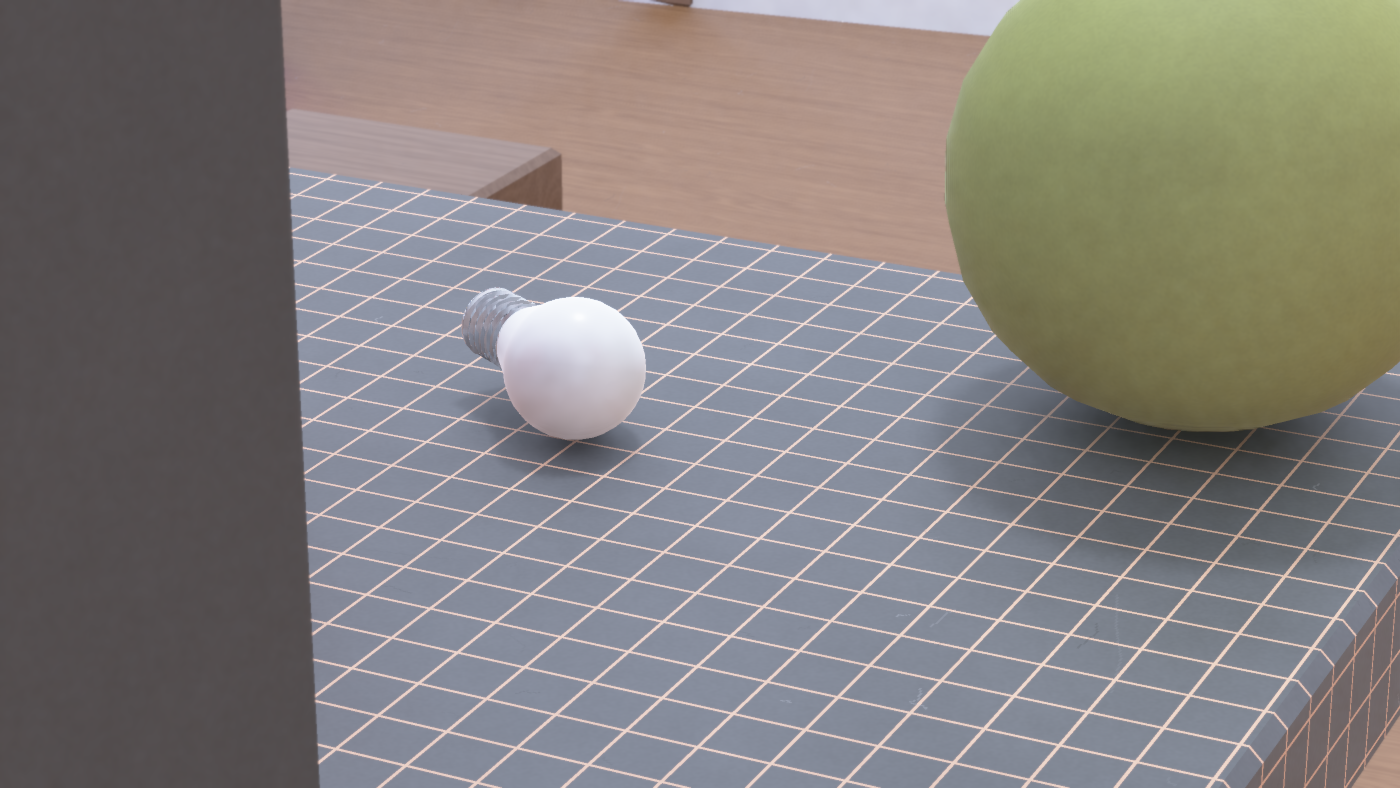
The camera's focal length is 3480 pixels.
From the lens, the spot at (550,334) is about 53.9 cm away.
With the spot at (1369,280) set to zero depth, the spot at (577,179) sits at 235.8 cm.
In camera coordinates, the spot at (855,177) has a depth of 287.8 cm.
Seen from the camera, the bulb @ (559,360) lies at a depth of 53.8 cm.
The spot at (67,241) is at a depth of 23.8 cm.
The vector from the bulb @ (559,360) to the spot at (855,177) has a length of 235.1 cm.
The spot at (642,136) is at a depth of 298.3 cm.
